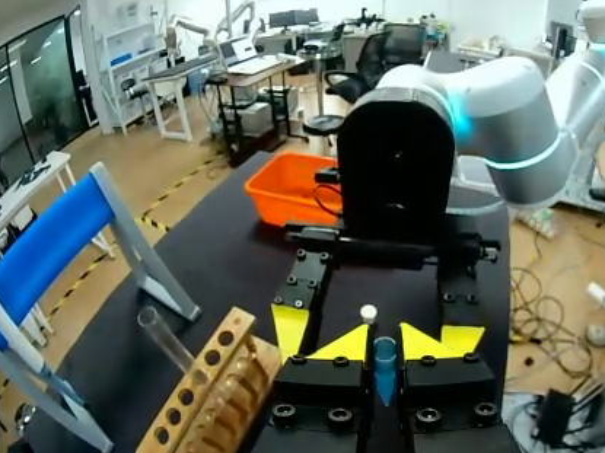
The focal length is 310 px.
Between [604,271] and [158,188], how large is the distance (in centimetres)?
323.6

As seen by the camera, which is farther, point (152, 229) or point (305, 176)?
point (152, 229)

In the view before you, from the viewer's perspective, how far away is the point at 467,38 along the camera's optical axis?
366.3 cm

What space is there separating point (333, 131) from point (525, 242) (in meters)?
1.391

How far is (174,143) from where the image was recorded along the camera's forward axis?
3113 millimetres

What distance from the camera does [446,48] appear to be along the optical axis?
384.7 cm

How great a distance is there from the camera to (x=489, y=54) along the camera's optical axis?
236.9 centimetres

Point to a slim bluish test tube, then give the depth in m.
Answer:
(384, 370), 0.116 m

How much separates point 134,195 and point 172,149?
80.1cm

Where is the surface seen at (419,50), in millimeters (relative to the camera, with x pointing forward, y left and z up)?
(2623, -1094, 1811)

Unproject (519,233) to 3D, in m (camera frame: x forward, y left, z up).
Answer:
(1.488, -1.251, -0.057)

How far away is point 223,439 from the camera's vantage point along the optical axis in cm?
30.6

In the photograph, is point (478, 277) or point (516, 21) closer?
point (478, 277)

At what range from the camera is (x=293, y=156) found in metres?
0.665

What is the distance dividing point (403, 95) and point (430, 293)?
384 mm

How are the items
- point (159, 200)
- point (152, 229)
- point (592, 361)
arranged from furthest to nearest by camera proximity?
point (159, 200) → point (152, 229) → point (592, 361)

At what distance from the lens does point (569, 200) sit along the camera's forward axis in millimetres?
1493

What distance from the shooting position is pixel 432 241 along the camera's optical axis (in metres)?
0.179
